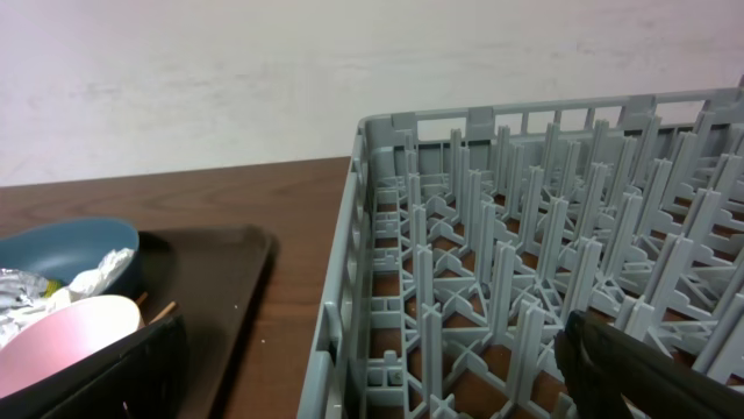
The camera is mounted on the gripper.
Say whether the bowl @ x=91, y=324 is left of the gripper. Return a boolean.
true

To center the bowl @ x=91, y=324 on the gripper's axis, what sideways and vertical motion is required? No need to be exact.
18 centimeters left, then 9 centimeters down

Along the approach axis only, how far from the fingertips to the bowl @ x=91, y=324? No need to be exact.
11 centimeters

